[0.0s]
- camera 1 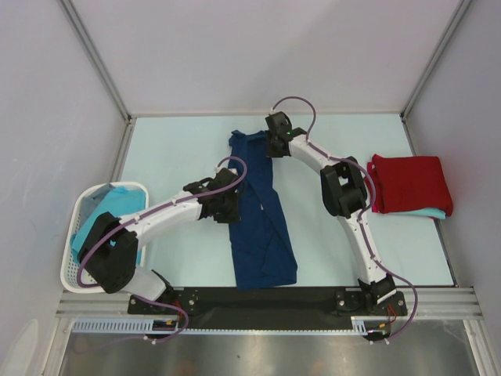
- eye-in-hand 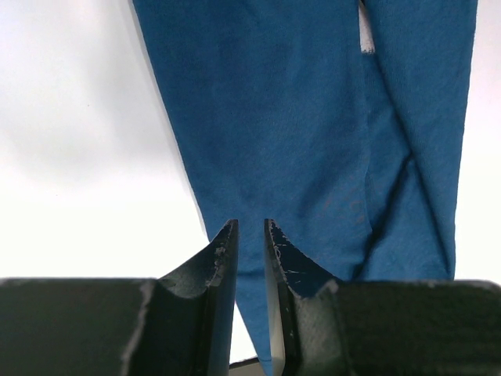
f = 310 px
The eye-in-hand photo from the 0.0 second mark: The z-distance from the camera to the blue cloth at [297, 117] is 185 millimeters.
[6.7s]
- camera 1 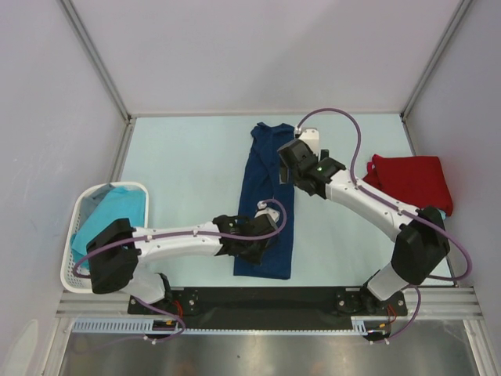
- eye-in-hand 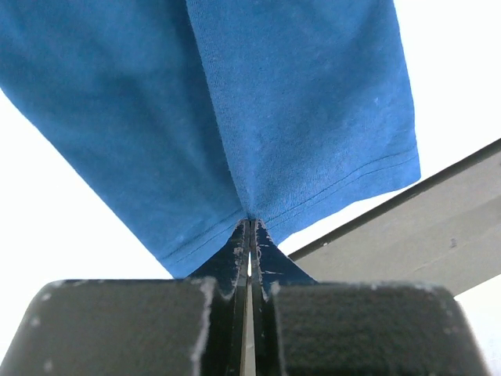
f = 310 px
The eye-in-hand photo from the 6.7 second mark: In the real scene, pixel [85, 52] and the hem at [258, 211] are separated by 117 millimeters, point to point.
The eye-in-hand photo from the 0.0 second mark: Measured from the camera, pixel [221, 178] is 193 millimeters away.
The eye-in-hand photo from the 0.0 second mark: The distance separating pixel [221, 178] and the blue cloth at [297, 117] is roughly 61 millimeters.
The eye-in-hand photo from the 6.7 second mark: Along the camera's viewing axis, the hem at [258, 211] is 165 millimeters out.
